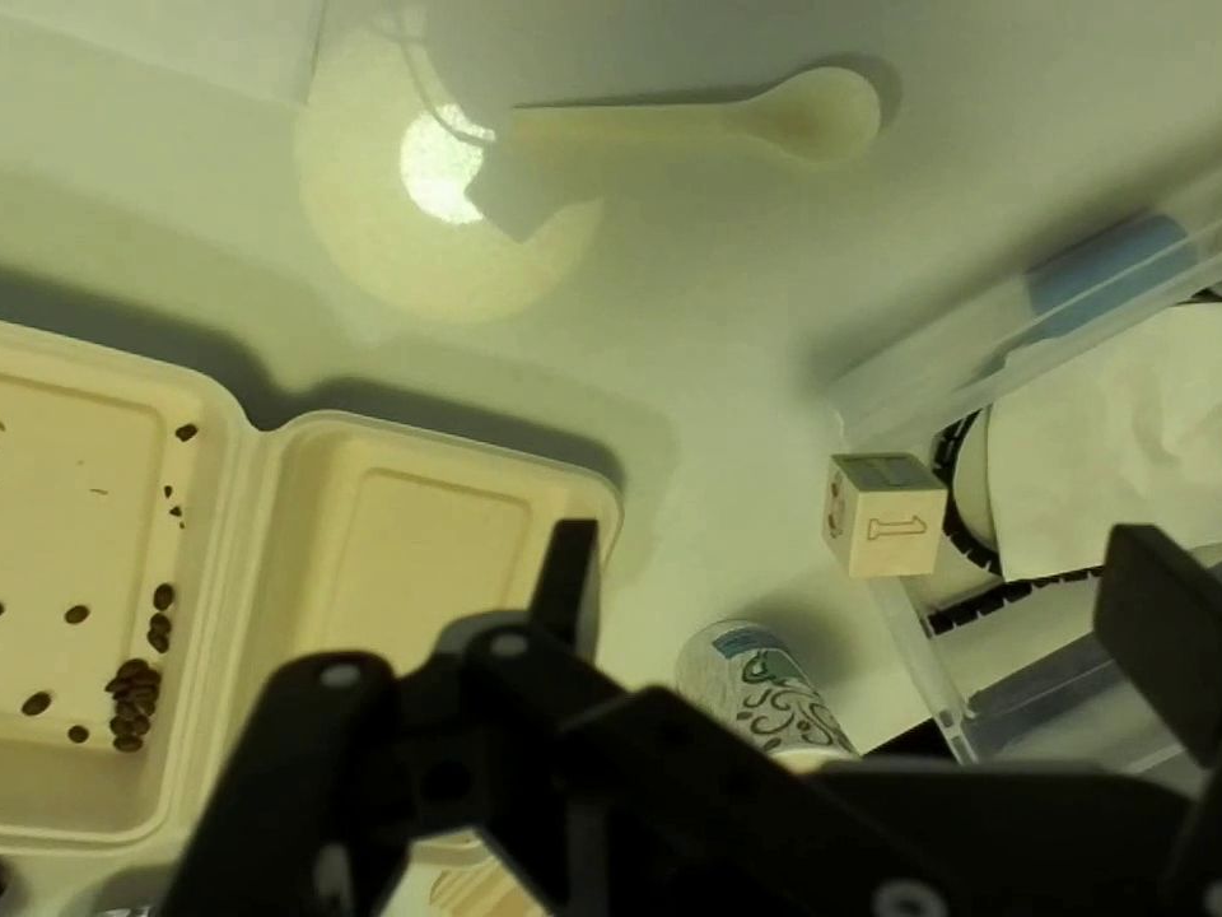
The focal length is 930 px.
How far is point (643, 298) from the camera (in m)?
0.396
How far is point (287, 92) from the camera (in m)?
0.346
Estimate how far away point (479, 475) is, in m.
0.413
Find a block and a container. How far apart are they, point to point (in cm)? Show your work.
Block: pixel (884, 492), depth ≈ 28.9 cm
Container: pixel (312, 536), depth ≈ 41.1 cm
Offset across the image ≈ 22.5 cm
Depth offset = 41.1 − 28.9 = 12.2 cm
Straight-line distance = √(offset across the image² + depth offset²) = √(22.5² + 12.2²) = 25.6 cm
